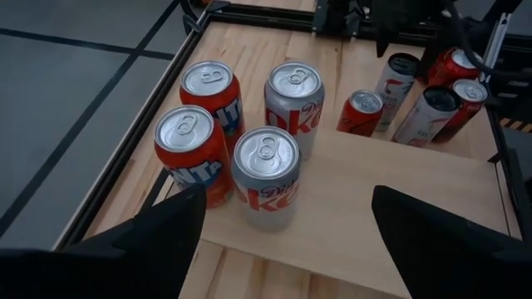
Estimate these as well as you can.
Q1. Please say which way the silver Diet Coke can at <396, 81> must be moved horizontally for it to be centred in this photo.
A1. left

Q2. camera frame: the location of the silver Diet Coke can at <396, 81> relative to the red can at <361, 115>, as left/right, up/down, forward/back distances?
A2. right 64 mm, then up 60 mm, then forward 12 mm

